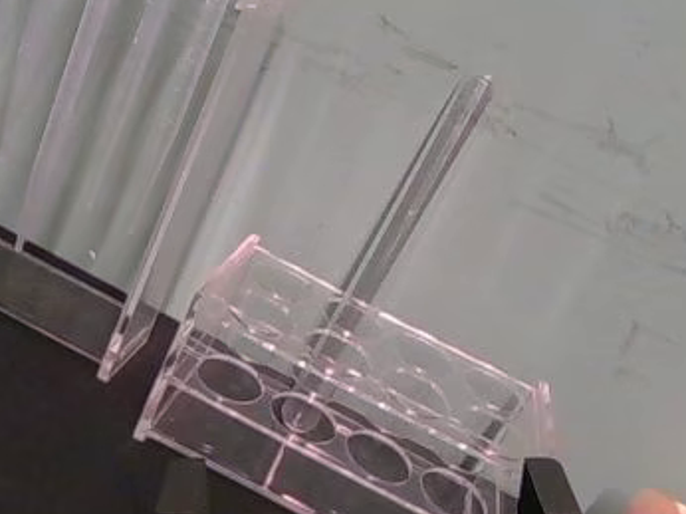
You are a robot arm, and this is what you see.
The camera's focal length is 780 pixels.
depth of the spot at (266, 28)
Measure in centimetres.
34.3
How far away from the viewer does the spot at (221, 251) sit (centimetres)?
39.8
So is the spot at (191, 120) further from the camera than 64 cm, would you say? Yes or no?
no
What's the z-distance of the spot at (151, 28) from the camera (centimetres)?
35.7
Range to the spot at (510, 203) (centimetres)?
35.7
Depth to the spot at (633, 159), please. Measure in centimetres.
34.0
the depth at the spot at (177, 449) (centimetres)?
32.4
